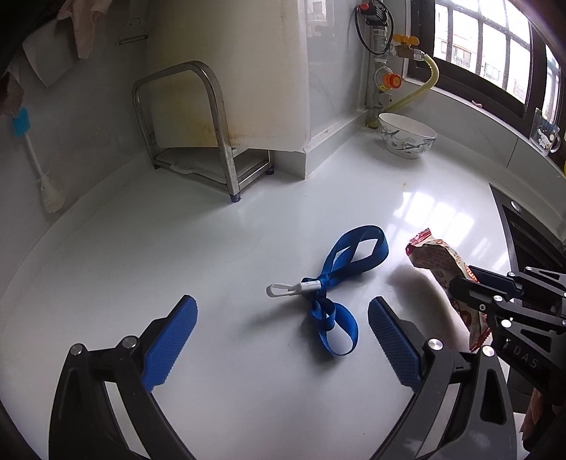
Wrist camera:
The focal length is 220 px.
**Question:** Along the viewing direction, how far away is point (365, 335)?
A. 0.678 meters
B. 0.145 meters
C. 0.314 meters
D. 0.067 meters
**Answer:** B

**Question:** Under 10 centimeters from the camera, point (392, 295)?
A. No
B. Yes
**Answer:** A

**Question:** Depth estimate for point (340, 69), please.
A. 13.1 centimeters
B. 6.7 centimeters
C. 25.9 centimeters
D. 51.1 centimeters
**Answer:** C

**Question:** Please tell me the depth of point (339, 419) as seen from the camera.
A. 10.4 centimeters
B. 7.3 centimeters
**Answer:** A

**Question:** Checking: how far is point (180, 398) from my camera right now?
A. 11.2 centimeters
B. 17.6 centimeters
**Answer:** A

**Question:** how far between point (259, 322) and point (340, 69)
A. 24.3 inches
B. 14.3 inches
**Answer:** B

